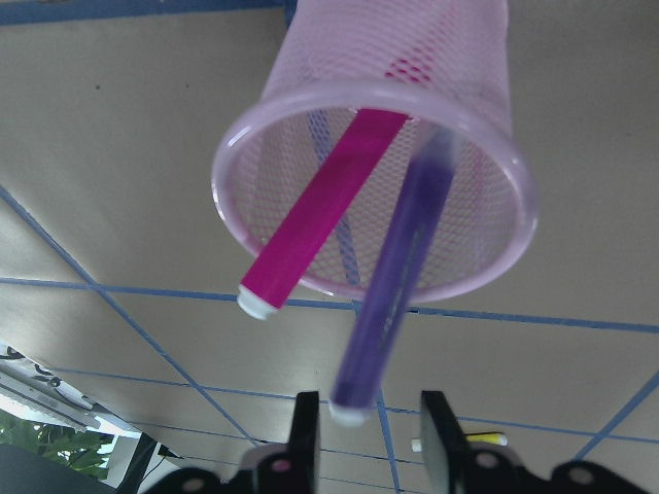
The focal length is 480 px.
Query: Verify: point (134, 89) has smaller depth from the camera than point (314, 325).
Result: yes
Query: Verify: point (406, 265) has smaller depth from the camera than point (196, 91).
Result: yes
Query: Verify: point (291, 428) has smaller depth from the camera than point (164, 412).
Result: yes
